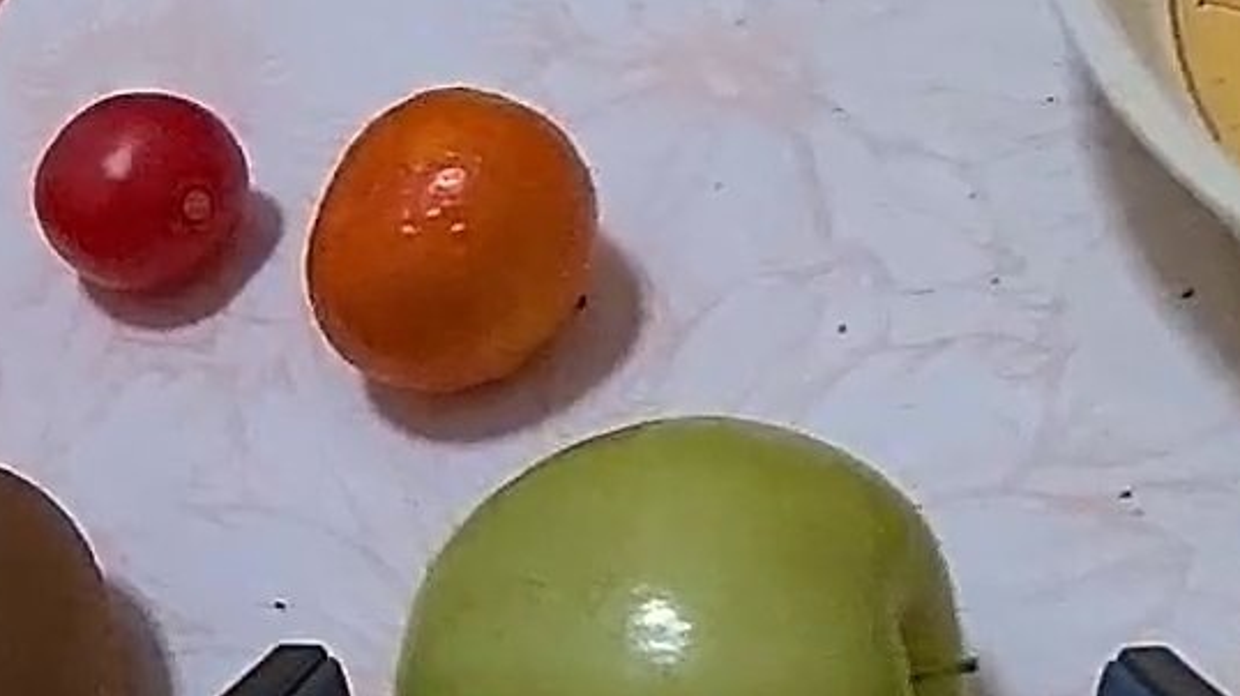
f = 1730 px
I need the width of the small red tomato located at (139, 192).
1.2 inches
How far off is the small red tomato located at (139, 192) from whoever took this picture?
9.5 inches
